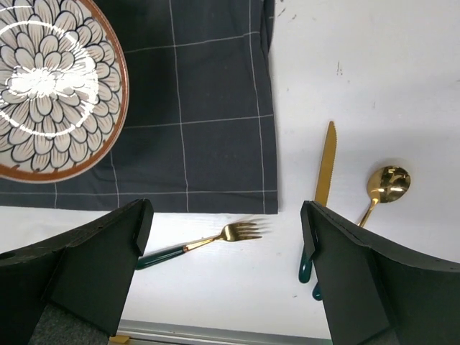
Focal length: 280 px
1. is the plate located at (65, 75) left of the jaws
yes
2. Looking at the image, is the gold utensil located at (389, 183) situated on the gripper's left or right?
right
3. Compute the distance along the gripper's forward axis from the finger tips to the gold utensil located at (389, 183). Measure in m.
0.099
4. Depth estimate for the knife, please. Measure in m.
0.320
